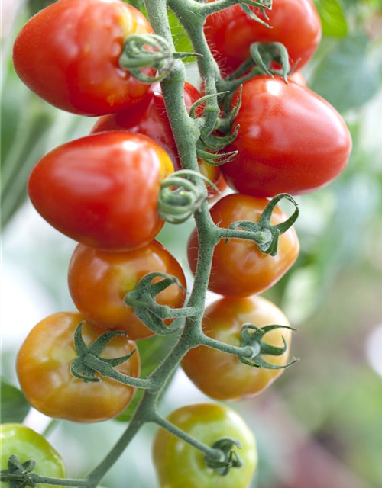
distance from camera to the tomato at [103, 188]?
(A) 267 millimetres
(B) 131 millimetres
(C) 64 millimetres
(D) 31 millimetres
(A) 267 millimetres

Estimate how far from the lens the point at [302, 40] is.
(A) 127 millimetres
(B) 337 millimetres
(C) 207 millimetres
(B) 337 millimetres

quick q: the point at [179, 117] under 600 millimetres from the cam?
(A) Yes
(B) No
(A) Yes

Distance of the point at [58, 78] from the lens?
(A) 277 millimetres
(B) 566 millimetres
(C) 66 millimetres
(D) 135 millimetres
(A) 277 millimetres

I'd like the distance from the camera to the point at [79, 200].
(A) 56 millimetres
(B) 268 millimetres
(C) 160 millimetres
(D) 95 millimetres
(B) 268 millimetres

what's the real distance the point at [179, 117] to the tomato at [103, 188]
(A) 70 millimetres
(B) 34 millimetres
(B) 34 millimetres

